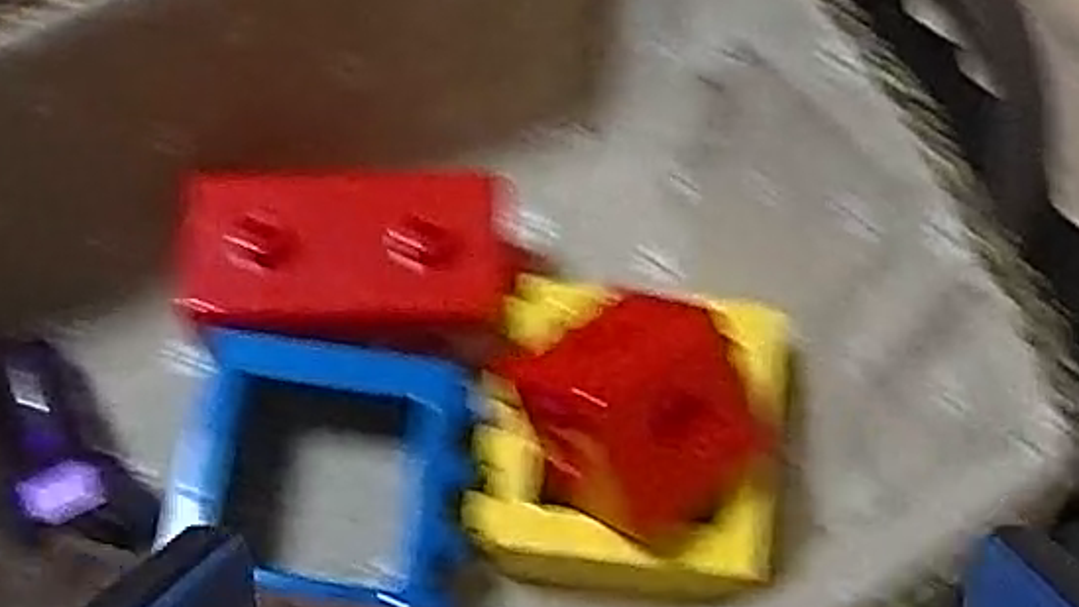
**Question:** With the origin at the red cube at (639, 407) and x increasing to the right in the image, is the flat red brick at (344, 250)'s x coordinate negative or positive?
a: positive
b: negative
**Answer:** b

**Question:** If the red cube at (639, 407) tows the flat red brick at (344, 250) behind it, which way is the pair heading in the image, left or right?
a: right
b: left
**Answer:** a

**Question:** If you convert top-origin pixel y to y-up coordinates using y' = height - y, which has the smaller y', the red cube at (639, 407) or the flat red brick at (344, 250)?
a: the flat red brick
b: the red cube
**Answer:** b

